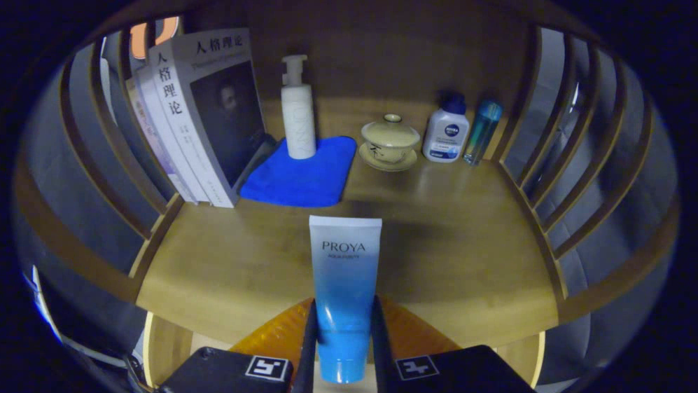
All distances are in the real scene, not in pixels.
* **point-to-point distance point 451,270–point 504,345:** 12.2 cm
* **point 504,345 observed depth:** 13.1 cm
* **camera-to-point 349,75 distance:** 28.2 cm
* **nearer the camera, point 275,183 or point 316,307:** point 316,307
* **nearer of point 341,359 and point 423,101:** point 341,359
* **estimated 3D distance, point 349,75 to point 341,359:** 36.5 cm
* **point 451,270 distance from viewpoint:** 20.9 cm
